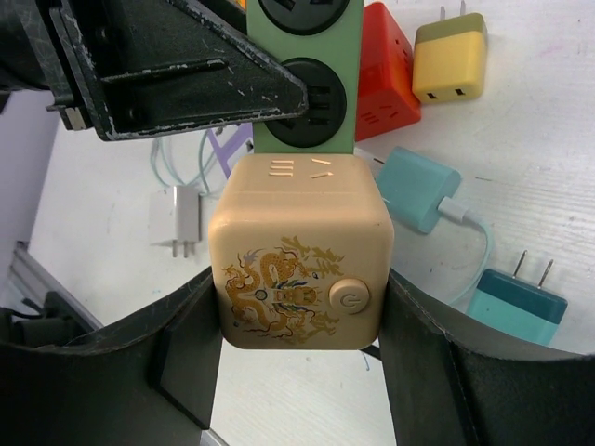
Question: Give me the range from the camera to the surface at (373, 216). In centimetres, please.
Answer: 10.4 centimeters

Question: distance camera the light blue charger at (418, 190)
In centimetres, please.
Answer: 22.3 centimeters

Question: Camera distance of the beige cube plug at (297, 265) (centimetres)?
Answer: 10.6 centimeters

Question: Tell me how far into the scene the white charger at (177, 218) sits, measured from the camera. In centimetres, please.
Answer: 35.8 centimeters

Question: What's the depth to the teal plug at (516, 302) (centimetres)?
Answer: 18.7 centimeters

Question: Depth estimate for the red cube adapter at (386, 74), please. In centimetres, please.
Answer: 21.1 centimeters

